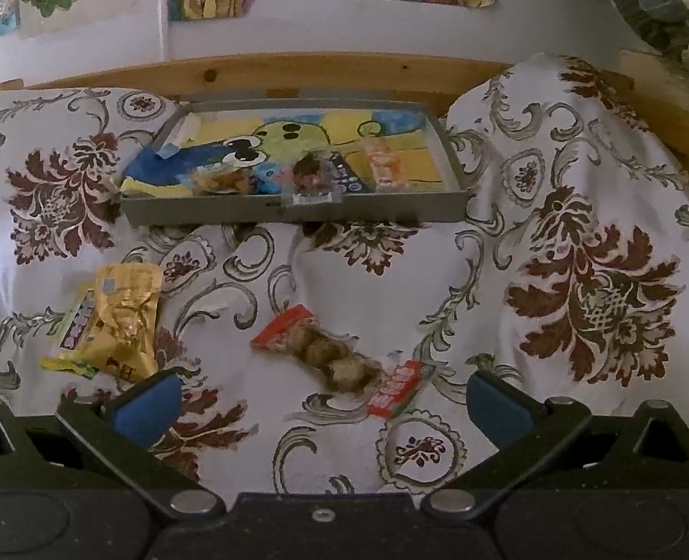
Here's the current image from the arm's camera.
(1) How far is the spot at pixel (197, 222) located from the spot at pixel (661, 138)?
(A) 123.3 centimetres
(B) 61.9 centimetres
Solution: (B) 61.9 centimetres
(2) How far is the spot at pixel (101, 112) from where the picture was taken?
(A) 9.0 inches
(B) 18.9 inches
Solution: (B) 18.9 inches
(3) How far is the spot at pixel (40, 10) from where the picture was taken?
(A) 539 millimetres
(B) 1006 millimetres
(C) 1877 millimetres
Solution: (A) 539 millimetres
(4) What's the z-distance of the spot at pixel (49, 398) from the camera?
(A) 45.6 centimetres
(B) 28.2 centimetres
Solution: (B) 28.2 centimetres
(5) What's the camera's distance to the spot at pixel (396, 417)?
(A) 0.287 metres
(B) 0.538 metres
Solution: (A) 0.287 metres
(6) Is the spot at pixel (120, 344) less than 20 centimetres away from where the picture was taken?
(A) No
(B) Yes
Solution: (A) No
